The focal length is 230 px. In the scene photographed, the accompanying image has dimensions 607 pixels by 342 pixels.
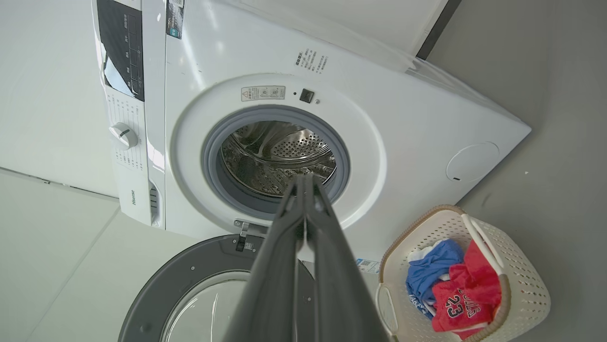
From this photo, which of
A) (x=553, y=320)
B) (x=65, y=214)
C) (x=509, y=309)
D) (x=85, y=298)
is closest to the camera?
(x=509, y=309)

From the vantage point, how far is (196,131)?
48.3cm

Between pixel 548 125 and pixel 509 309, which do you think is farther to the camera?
pixel 548 125

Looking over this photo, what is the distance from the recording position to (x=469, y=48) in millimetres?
723

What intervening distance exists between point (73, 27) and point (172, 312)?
1109mm

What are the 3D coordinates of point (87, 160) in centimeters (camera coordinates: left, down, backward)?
(119.0, -4.7, -127.6)

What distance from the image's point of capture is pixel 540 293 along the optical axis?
1.188 ft

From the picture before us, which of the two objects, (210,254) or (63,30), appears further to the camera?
(63,30)

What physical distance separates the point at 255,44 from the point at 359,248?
0.61 meters

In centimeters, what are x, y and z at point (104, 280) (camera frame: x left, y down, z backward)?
(94.0, 53.0, -108.3)

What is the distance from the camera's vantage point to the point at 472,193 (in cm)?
58.9

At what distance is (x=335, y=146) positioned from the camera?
0.50 meters

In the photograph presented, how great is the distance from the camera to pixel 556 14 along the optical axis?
48.7 centimetres

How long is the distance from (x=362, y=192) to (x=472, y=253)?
0.821 feet

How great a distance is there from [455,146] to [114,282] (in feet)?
4.84

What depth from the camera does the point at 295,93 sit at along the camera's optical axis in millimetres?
434

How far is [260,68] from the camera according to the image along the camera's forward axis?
38.8cm

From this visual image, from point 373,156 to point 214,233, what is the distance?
1.610 feet

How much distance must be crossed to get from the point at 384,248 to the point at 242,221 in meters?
0.43

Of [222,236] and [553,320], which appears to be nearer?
[553,320]

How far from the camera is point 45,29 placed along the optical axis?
86.3 centimetres

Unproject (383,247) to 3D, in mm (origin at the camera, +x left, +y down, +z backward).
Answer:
(-249, 238, -709)

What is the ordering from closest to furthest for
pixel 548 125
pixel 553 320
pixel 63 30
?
pixel 553 320 → pixel 548 125 → pixel 63 30
